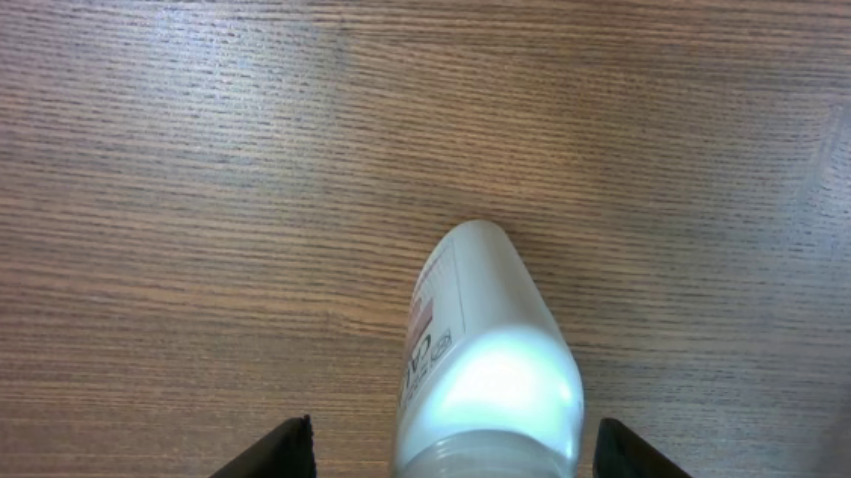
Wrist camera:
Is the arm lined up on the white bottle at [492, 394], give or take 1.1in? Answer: Yes.
